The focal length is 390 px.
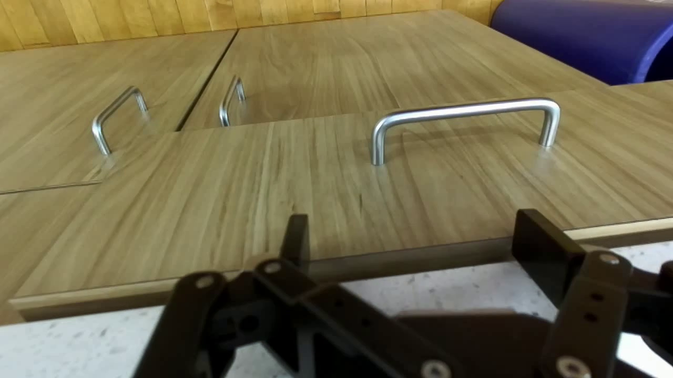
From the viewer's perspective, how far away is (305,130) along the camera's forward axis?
28.8 centimetres

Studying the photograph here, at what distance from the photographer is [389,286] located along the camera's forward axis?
6.30 inches

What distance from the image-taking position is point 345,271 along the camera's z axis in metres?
0.179

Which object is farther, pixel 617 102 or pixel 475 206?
pixel 617 102

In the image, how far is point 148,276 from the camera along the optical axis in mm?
173

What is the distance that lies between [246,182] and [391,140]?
101mm

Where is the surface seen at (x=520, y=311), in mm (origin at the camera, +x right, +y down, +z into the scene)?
(67, 45, 142)

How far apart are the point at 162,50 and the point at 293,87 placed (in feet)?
1.107

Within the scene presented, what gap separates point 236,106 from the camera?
0.448 meters

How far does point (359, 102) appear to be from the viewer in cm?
43.2

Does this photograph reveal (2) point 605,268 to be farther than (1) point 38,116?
No

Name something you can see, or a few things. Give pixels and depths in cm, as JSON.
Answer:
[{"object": "silver bar handle", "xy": [465, 109], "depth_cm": 21.7}]

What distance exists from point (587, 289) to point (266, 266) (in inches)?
3.36

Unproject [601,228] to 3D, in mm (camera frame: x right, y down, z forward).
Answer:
(120, 18, 176)

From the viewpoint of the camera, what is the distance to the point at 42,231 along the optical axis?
250 mm

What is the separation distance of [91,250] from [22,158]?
0.744 feet

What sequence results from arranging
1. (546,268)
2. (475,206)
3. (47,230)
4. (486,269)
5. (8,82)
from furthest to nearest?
(8,82) → (47,230) → (475,206) → (486,269) → (546,268)

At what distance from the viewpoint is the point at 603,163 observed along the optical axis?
21.9cm
